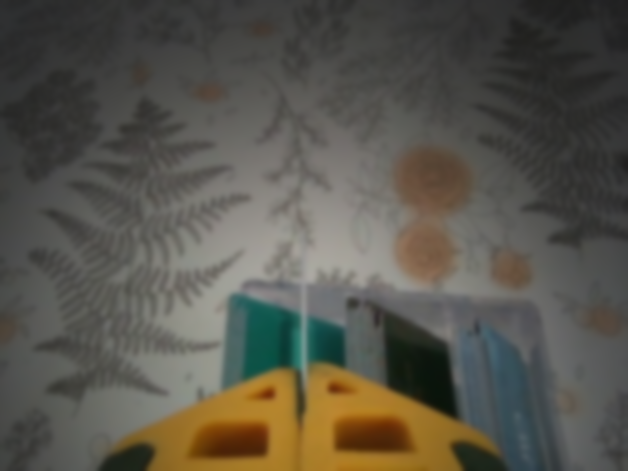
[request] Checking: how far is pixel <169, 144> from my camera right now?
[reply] Approximately 243 mm.
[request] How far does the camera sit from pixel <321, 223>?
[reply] Approximately 227 mm.
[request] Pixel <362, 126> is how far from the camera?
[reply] Approximately 253 mm.
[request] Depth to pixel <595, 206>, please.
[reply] Approximately 238 mm.
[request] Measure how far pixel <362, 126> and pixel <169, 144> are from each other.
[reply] Approximately 103 mm.
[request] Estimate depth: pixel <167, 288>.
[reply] Approximately 209 mm.
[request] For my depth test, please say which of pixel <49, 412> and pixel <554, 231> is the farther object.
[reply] Pixel <554, 231>.
